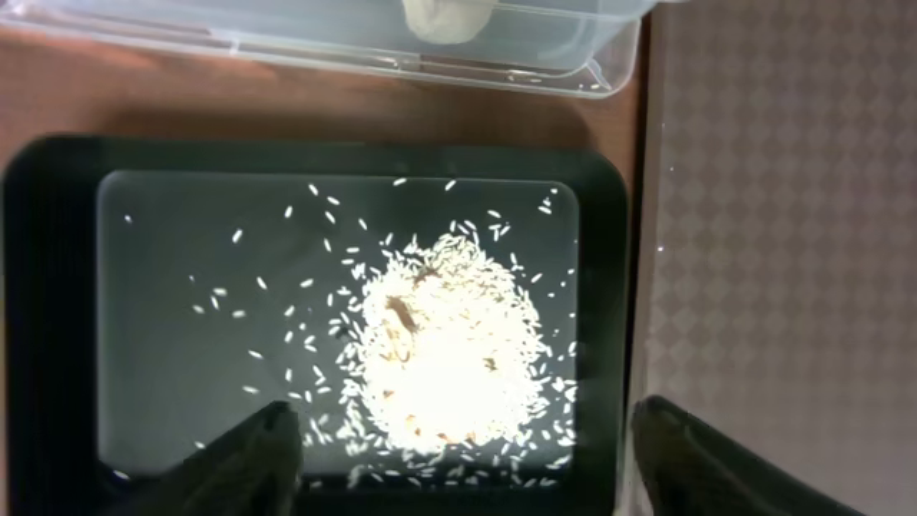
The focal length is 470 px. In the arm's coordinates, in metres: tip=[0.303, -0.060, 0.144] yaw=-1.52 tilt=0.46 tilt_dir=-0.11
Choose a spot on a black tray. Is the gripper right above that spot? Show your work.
Black tray: at (68, 410)
Where the gripper would land: (436, 321)
Offset right in the image: about -0.176 m
Offset up in the image: about -0.042 m
Image right, in the arm's axes = (cos(yaw), sin(yaw)) = (cos(-1.52), sin(-1.52)) = (0.051, -0.999)
Image up, in the arm's axes = (-sin(yaw), cos(yaw)) = (0.999, 0.051)
Move = offset right * image right + offset up * image up = -0.176 * (0.051, -0.999) + (-0.042) * (0.999, 0.051) = (-0.051, 0.174) m
New position = tip + move = (0.303, -0.060) + (-0.051, 0.174) = (0.252, 0.114) m
Length of the move = sqrt((-0.051)^2 + 0.174^2) = 0.181 m
Lined up (within 0.02 m)? 0.181 >= 0.02, so no
